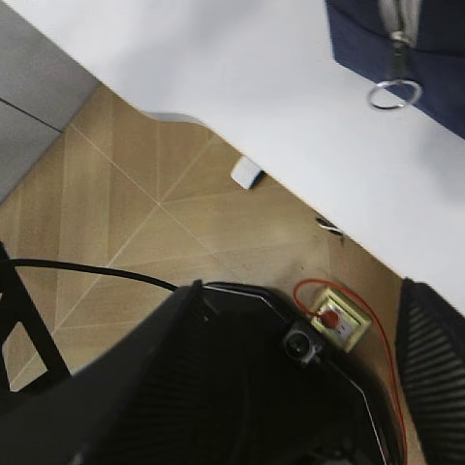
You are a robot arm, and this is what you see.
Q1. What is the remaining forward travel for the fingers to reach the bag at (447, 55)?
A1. Still 14.3 centimeters.

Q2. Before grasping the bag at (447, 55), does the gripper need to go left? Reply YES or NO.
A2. NO

